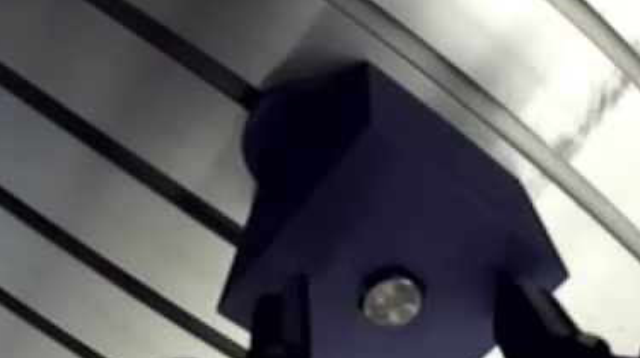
estimated 3D distance, the spot at pixel (441, 258) to the blue block at (338, 193) - 3.4 centimetres
estimated 3D distance, the spot at pixel (96, 253) to the spot at pixel (64, 203) - 2.9 centimetres
estimated 3D distance, the spot at pixel (625, 195) to the spot at pixel (605, 316) - 5.8 centimetres
estimated 3D distance, the spot at pixel (36, 277) to the spot at pixel (634, 295) - 26.5 centimetres
depth to the blue block at (338, 193) - 17.2 centimetres
